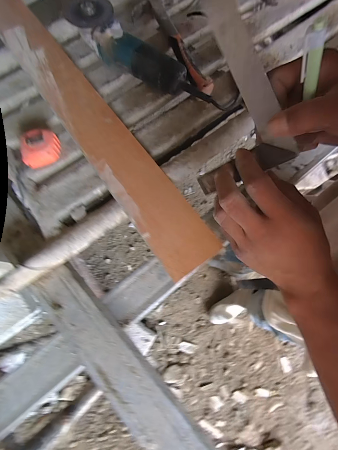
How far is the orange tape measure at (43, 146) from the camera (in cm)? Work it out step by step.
Edge pixels: (20, 148), (61, 148)
True span ≈ 8.0 cm
Span in pixels = 61 − 20 = 41 px
Focal length ≈ 220 px
Depth = focal length × true span / span in pixels = 220 × 8.0 / 41 = 42.9 cm
